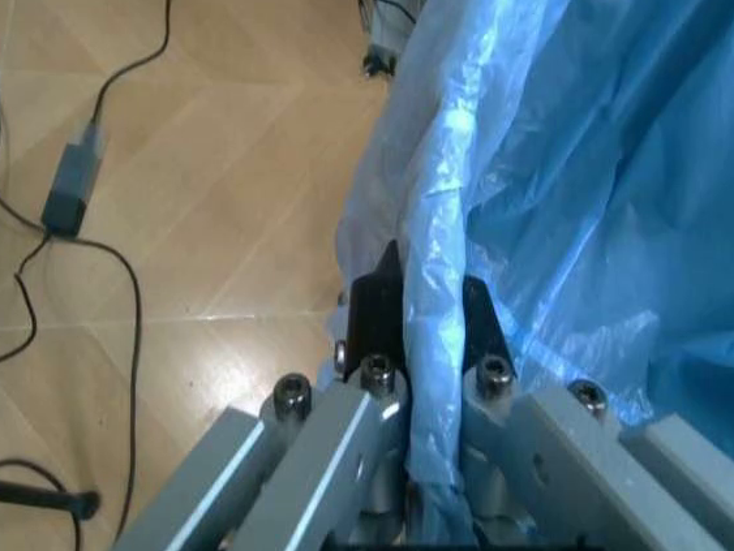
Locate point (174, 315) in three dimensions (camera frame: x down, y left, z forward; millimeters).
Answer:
(55, 353, 784)

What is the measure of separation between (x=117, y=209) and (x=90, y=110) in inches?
6.97

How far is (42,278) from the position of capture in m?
0.759

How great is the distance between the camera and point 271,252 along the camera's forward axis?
846mm

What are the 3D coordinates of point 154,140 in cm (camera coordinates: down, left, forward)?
(-20.7, 43.0, 85.9)

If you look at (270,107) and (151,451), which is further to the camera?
(270,107)

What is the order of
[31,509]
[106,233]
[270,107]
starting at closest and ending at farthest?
1. [31,509]
2. [106,233]
3. [270,107]

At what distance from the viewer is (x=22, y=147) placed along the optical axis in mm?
808

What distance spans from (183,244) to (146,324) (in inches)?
5.11

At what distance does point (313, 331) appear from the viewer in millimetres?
824

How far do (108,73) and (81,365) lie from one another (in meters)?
0.454

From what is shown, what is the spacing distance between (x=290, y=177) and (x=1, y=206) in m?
0.519

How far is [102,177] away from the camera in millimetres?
822

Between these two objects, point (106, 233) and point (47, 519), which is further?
point (106, 233)

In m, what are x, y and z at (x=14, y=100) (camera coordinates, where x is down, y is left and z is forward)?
(-0.254, 0.683, 0.827)

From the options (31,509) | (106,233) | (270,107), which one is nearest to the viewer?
(31,509)

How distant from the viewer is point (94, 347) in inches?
29.41

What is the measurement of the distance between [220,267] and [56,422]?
323 millimetres

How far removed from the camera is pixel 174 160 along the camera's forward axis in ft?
2.805

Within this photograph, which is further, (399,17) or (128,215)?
(399,17)

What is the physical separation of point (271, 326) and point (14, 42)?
2.230 feet

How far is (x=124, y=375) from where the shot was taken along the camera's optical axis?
746 millimetres

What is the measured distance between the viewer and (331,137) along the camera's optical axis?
3.059 ft
